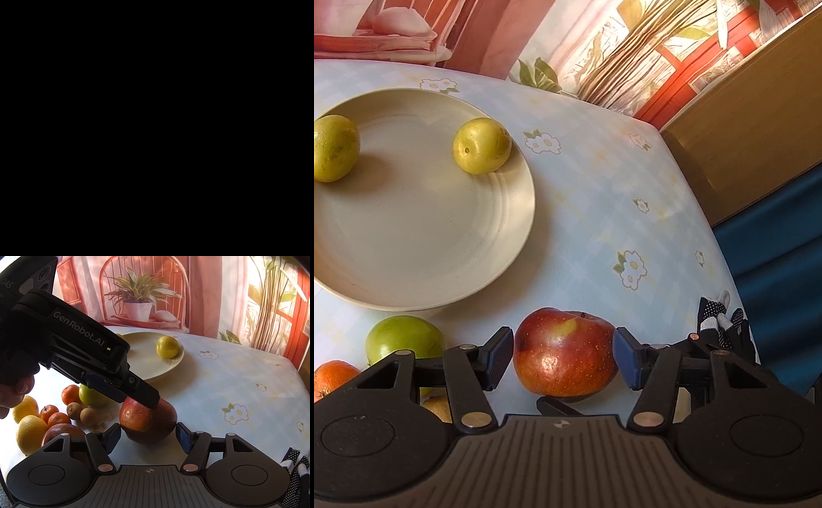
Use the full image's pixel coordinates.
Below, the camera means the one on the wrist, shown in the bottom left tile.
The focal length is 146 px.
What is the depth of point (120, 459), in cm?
16.2
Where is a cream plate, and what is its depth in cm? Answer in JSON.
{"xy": [147, 364], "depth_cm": 28.6}
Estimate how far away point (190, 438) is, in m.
0.095
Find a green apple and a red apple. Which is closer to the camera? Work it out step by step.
Green apple: at (90, 397), depth ~ 20.2 cm
Red apple: at (148, 423), depth ~ 12.0 cm
Comparison: 12.0 < 20.2
Closer to the camera: red apple
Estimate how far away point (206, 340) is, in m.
0.359
